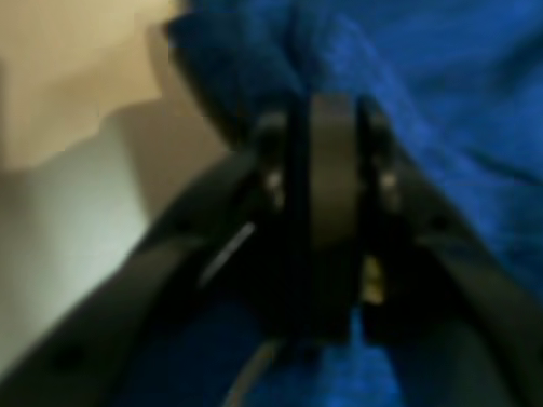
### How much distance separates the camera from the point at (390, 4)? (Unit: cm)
16.0 cm.

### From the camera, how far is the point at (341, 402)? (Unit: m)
0.148 m.

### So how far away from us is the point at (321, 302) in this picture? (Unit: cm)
10.3 cm.

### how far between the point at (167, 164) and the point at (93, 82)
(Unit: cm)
2.9 cm.

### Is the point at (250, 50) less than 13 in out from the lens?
Yes.

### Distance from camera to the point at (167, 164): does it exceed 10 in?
No.

